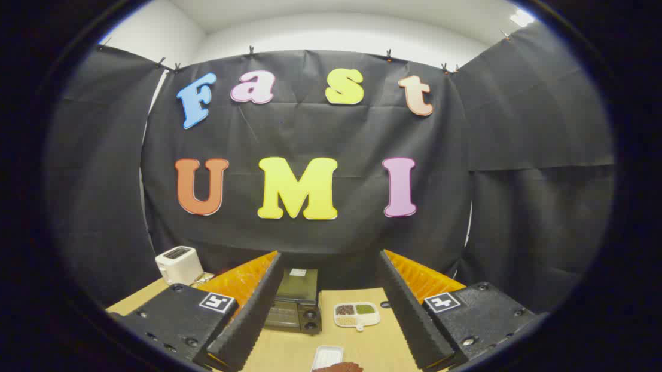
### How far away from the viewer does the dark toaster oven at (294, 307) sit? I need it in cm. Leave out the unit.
38.4

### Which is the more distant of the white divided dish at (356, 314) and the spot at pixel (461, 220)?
spot at pixel (461, 220)

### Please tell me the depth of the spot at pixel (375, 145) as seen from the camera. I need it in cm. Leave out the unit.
83.7

